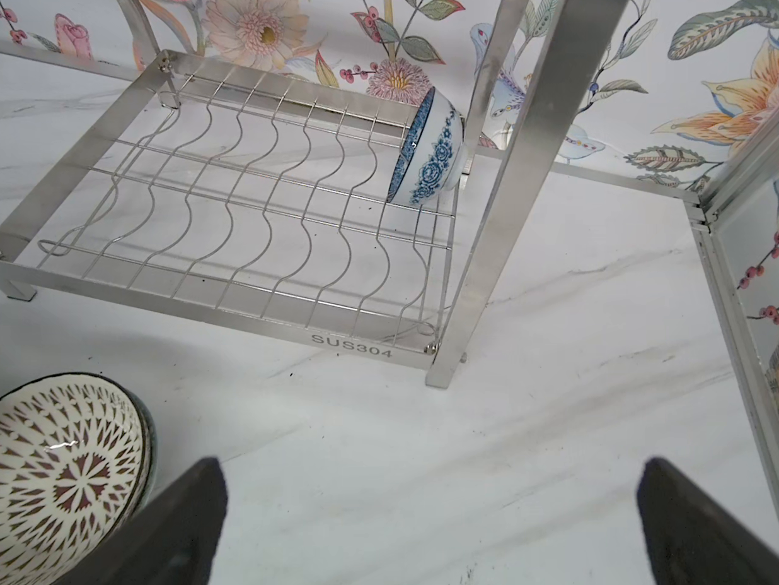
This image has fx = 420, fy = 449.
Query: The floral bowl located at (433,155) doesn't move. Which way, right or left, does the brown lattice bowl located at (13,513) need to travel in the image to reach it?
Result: right
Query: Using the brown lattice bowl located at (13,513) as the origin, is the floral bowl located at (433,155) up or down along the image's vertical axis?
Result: up
